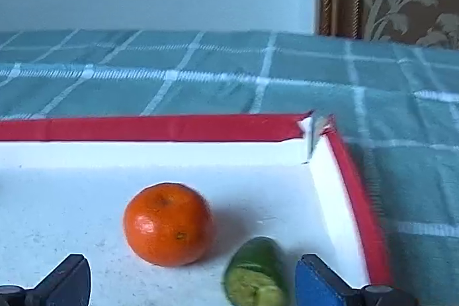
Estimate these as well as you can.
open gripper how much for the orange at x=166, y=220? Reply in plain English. In reality, the orange at x=166, y=220 is 4.4 centimeters wide.
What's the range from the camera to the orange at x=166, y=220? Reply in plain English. From the viewpoint of this photo, the orange at x=166, y=220 is 23.3 centimeters away.
